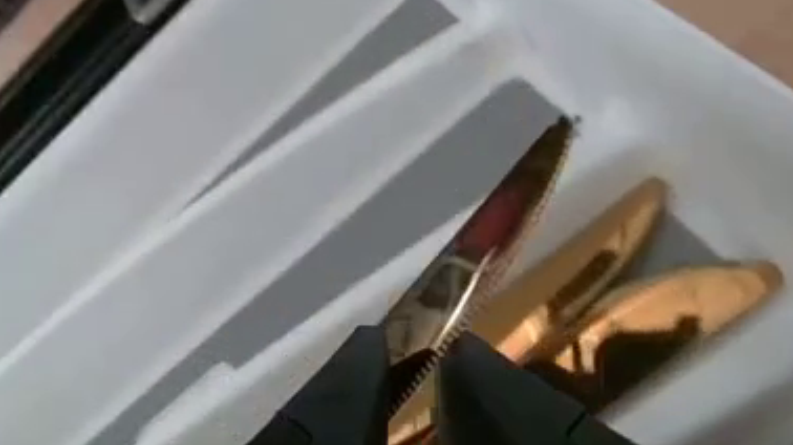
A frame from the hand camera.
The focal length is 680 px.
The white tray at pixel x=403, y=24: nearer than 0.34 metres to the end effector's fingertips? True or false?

true

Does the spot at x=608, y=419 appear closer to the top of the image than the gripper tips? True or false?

false

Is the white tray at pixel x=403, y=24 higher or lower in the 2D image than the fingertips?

higher

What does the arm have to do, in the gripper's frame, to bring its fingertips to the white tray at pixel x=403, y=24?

0.004 metres right, 0.045 metres up and 0.135 metres forward

